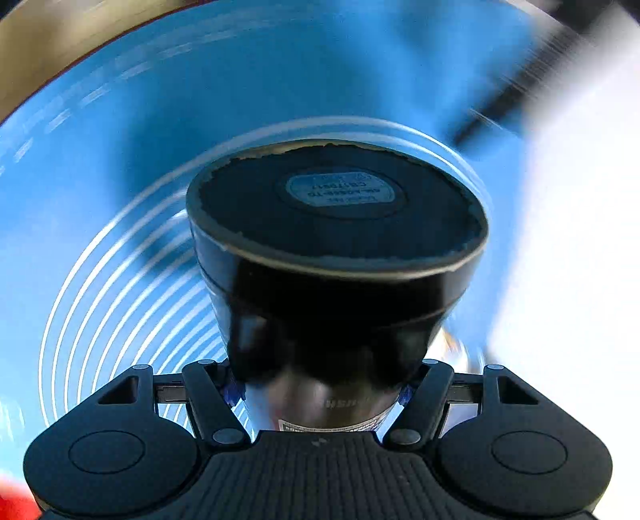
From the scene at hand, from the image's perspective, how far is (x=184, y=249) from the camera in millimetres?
117

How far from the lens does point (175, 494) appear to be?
3.9 cm

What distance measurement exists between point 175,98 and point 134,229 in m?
0.052

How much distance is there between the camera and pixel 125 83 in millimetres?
69

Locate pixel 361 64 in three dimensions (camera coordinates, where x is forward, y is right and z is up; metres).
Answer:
(0.110, 0.021, 0.099)

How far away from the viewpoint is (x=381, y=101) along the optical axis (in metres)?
0.126

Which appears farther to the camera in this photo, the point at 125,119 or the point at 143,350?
the point at 143,350

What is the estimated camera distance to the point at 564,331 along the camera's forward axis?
380 mm

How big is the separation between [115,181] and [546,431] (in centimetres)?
15.0

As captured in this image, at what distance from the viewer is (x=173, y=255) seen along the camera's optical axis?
0.378ft

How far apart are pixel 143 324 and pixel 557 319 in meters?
0.563

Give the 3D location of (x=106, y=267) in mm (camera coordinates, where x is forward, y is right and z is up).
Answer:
(100, -85, 6)

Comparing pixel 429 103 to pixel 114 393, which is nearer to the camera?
pixel 114 393

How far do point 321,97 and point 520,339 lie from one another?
0.595 m

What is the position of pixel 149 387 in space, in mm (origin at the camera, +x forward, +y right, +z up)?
(73, -48, -31)

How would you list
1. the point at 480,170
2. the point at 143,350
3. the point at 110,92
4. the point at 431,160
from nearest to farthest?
the point at 110,92 → the point at 143,350 → the point at 431,160 → the point at 480,170

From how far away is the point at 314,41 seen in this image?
0.307 ft

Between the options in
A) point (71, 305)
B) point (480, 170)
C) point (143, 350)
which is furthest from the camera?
point (480, 170)

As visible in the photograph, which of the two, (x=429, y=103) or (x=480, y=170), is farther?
(x=480, y=170)

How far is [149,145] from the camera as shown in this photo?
8.7 cm

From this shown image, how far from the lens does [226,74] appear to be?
8.7 centimetres

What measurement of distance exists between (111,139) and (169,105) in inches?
0.93

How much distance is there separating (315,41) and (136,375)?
14.0cm
